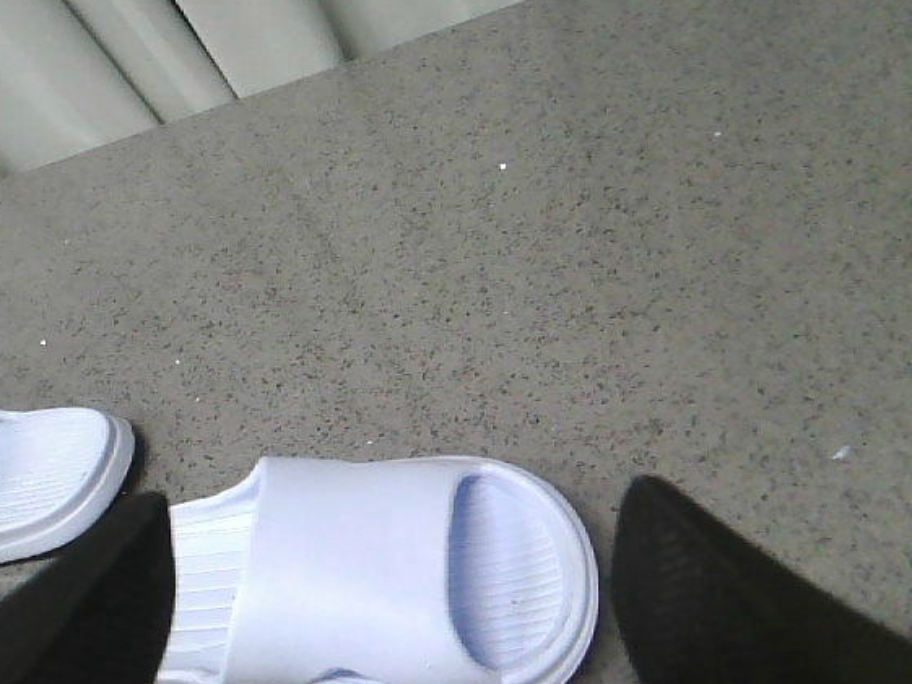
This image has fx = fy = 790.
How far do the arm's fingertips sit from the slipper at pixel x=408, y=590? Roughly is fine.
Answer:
168 millimetres
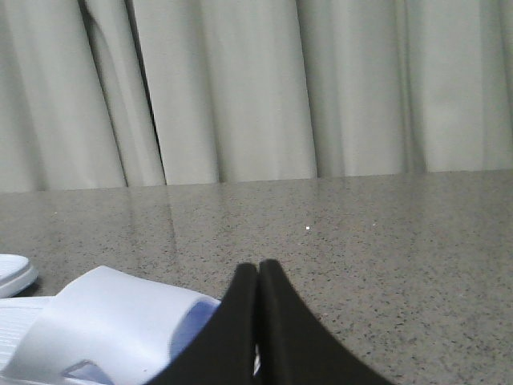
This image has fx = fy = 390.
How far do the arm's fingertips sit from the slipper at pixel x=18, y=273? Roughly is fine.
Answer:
326 millimetres
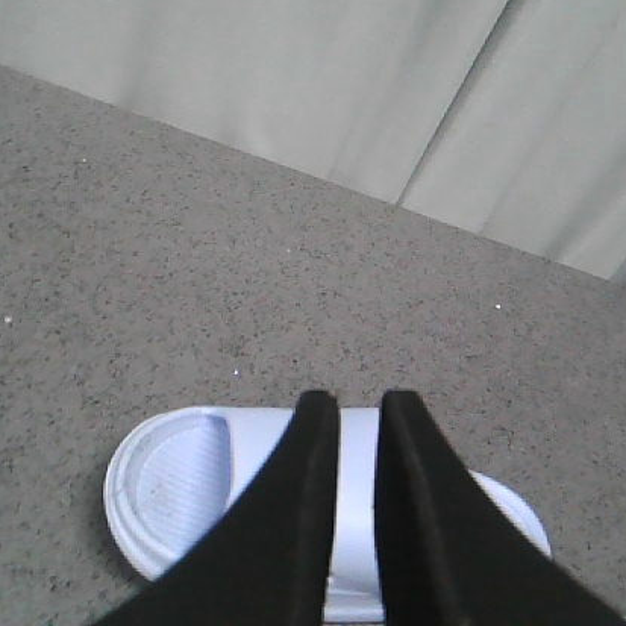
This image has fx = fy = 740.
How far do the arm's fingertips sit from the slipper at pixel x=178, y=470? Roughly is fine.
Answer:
259 millimetres
